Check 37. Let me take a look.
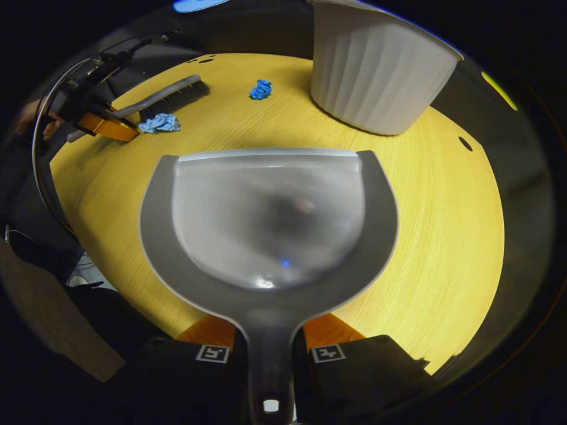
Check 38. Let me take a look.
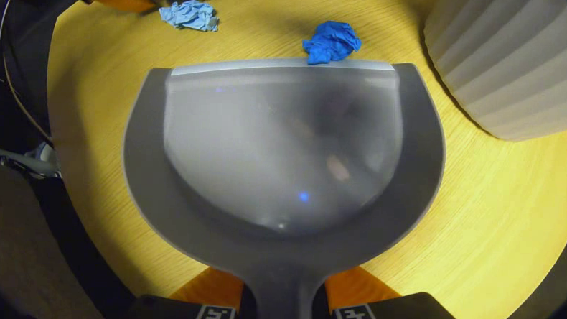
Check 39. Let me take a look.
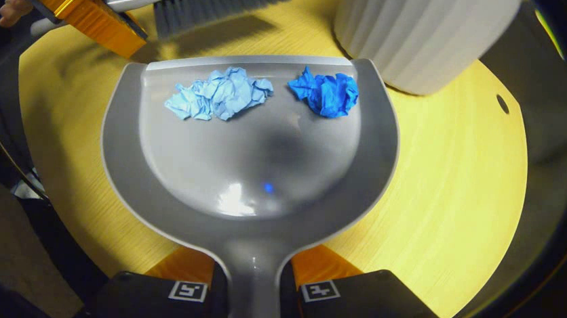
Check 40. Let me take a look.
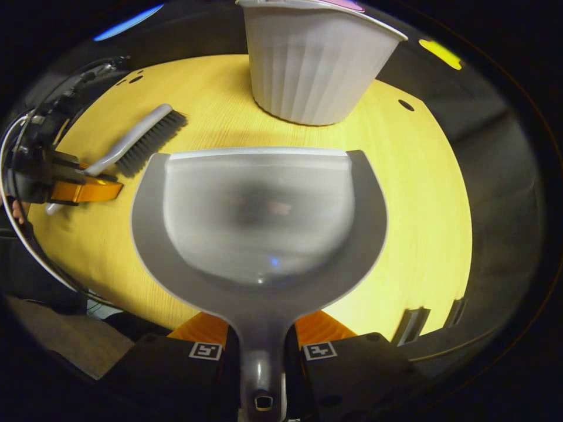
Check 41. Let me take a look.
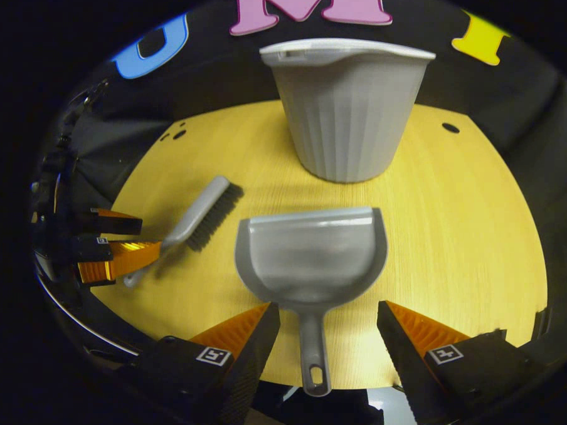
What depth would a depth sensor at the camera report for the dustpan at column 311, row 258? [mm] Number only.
218

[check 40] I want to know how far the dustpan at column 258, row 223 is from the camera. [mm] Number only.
157

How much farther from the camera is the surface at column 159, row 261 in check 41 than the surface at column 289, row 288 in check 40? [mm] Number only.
128

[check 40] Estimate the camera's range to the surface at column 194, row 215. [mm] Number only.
152

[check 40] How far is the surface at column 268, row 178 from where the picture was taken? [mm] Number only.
163

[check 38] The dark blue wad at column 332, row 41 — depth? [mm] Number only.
141

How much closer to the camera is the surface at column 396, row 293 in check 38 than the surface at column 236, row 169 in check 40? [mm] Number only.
83

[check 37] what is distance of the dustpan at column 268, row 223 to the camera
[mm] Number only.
155

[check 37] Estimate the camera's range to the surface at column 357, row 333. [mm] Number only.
81

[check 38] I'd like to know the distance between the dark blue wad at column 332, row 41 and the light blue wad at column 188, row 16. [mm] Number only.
140

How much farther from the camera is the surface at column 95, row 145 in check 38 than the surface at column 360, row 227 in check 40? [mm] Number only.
30

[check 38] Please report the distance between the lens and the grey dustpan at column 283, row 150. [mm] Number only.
152

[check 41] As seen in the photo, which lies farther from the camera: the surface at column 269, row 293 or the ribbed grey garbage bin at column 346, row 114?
surface at column 269, row 293

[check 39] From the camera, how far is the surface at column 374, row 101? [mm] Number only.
152

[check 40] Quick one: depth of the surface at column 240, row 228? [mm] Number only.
155

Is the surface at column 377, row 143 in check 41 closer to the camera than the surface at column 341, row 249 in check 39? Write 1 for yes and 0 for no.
0

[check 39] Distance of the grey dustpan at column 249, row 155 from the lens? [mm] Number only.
153

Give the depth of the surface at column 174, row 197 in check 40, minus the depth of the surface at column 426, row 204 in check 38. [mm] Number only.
45

